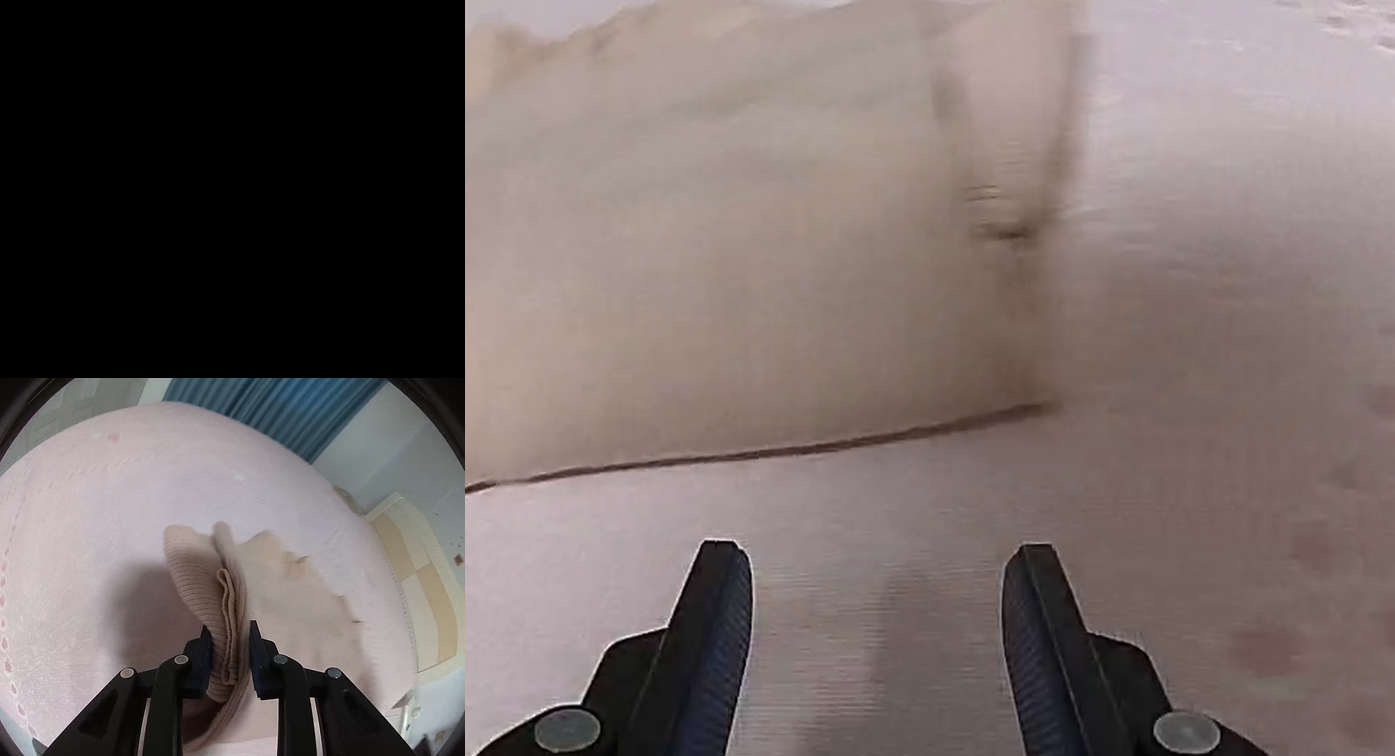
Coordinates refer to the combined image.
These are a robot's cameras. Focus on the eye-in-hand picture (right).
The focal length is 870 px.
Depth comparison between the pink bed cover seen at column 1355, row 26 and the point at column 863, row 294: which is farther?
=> The pink bed cover seen at column 1355, row 26
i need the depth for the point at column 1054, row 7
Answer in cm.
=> Approximately 32.6 cm
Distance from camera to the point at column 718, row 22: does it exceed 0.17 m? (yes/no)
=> Yes
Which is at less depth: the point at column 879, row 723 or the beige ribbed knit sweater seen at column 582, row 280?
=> The point at column 879, row 723
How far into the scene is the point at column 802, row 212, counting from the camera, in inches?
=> Approximately 9.0 in
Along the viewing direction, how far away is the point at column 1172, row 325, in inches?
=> Approximately 8.8 in
